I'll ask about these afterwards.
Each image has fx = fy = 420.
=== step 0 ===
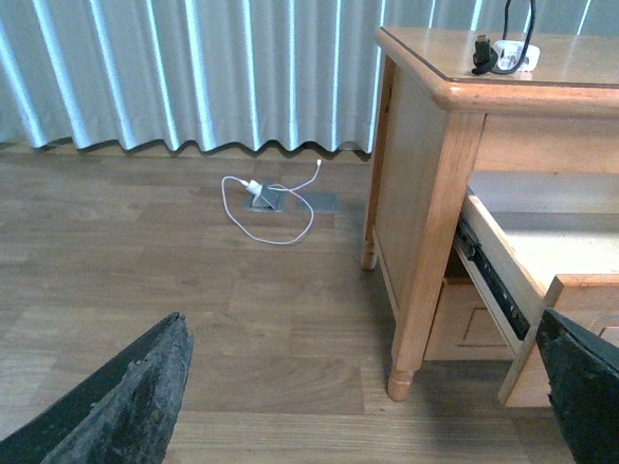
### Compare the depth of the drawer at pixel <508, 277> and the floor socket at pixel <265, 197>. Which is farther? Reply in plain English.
Looks like the floor socket.

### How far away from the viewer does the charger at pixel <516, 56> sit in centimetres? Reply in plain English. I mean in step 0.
Looks like 42.2 centimetres.

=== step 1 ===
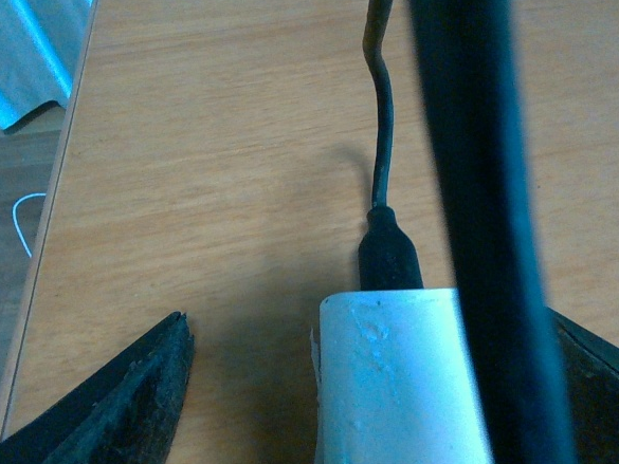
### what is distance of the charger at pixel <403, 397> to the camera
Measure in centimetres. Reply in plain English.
Somewhere near 7.9 centimetres.

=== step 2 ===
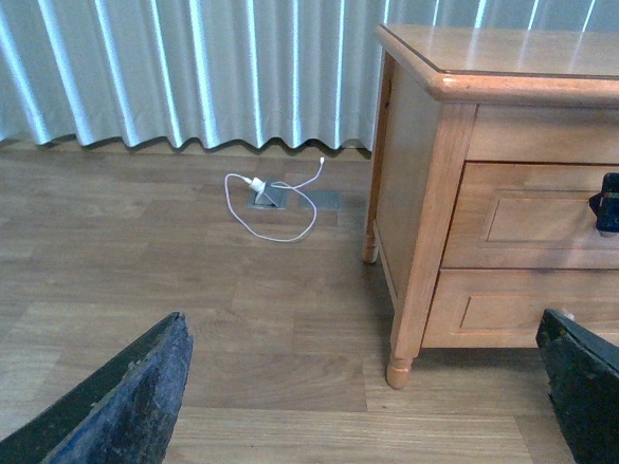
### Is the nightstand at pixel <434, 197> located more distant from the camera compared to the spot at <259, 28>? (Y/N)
N

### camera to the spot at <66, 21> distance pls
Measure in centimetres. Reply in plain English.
Somewhere near 129.8 centimetres.

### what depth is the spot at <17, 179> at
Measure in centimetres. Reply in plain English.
It's roughly 133.4 centimetres from the lens.

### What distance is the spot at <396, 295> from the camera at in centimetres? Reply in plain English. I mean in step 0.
Roughly 67.7 centimetres.

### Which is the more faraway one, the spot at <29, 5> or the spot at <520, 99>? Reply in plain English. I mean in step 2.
I'd go with the spot at <29, 5>.

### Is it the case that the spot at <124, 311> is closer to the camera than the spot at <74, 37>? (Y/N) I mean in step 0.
Y

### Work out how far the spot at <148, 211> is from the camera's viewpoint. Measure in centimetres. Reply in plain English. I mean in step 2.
It's roughly 117.8 centimetres from the lens.

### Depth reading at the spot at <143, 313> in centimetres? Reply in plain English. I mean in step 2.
Approximately 84.7 centimetres.

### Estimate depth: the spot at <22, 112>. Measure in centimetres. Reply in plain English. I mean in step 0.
Around 140.9 centimetres.

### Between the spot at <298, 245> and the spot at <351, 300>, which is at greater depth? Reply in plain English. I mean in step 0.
The spot at <298, 245> is the farther one.

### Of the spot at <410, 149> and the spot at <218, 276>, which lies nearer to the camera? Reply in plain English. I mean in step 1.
the spot at <218, 276>

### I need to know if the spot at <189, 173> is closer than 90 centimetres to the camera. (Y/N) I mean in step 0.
N

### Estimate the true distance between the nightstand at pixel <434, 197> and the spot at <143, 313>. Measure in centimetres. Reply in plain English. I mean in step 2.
Around 64.0 centimetres.

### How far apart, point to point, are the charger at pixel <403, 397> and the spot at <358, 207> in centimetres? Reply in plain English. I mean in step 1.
About 7.6 centimetres apart.

